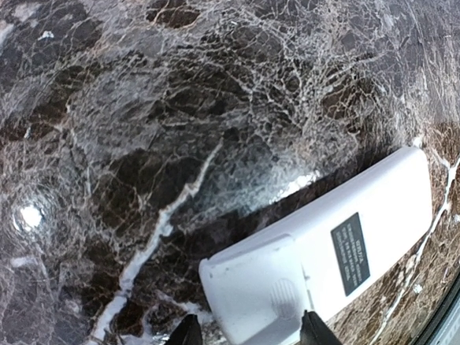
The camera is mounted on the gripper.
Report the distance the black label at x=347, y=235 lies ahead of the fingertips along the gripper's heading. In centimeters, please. The black label at x=347, y=235: 2.5 centimeters.
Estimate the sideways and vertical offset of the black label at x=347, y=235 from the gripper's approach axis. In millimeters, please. Shift 40 millimeters right and 24 millimeters up.
